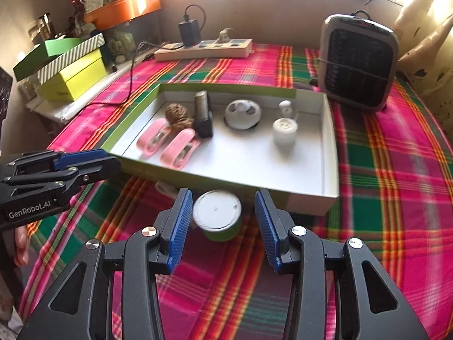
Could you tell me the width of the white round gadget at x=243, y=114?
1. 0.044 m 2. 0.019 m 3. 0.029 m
1
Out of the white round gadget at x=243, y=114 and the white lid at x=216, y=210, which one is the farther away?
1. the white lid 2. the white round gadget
2
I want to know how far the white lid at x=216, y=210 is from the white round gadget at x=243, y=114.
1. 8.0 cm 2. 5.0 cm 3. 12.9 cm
3
